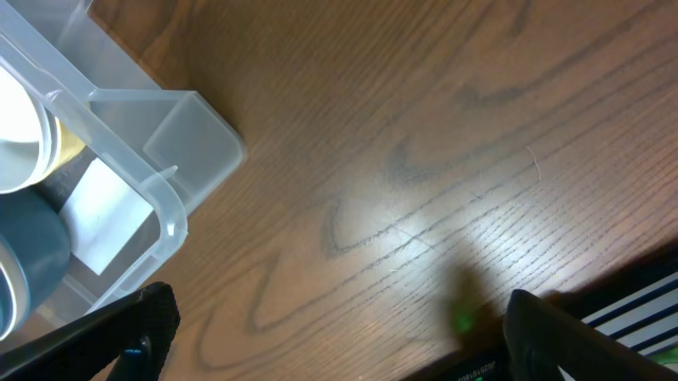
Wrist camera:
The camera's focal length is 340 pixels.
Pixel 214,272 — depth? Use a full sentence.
The distance from the camera to pixel 214,272 is 34.6 cm.

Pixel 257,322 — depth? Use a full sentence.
The distance from the camera to pixel 257,322 is 36.1 cm.

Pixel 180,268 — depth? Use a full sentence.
The distance from the camera to pixel 180,268 is 35.1 cm.

